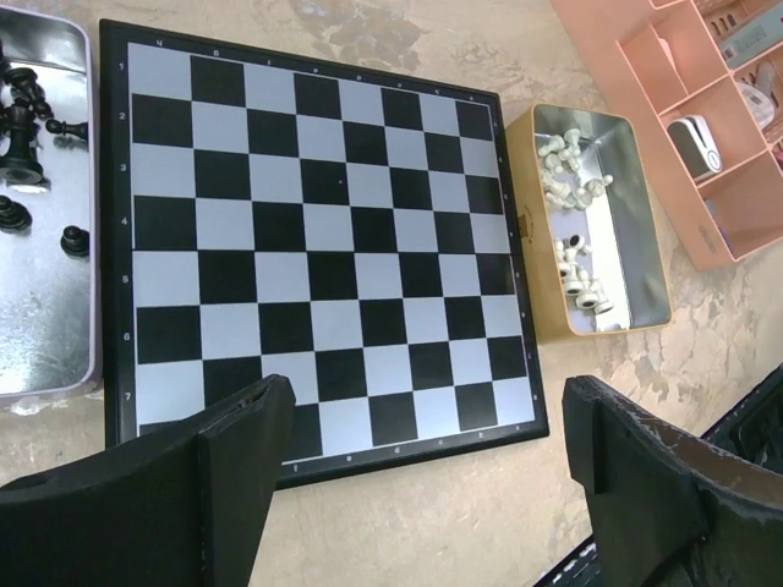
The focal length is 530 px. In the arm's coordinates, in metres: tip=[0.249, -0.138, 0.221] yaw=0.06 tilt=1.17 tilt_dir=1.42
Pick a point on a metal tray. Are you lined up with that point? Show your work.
Metal tray: pixel (20, 349)
Going straight down, the gripper lands at: (297, 422)
Gap right in the picture ≈ -0.140 m
Gap up in the picture ≈ 0.032 m
Picture right, in the arm's axes = (cos(yaw), sin(yaw)) = (cos(0.06), sin(0.06)) = (0.998, 0.060)
Picture up, in the arm's axes = (-sin(yaw), cos(yaw)) = (-0.060, 0.998)
Move = gap right * picture right + gap up * picture up = -0.140 * (0.998, 0.060) + 0.032 * (-0.060, 0.998) = (-0.142, 0.024) m
Goal = tip + move = (0.249, -0.138) + (-0.142, 0.024) = (0.107, -0.114) m
Length of the move = sqrt((-0.142)^2 + 0.024^2) = 0.144 m
Lined up (within 0.02 m)? 0.144 >= 0.02, so no
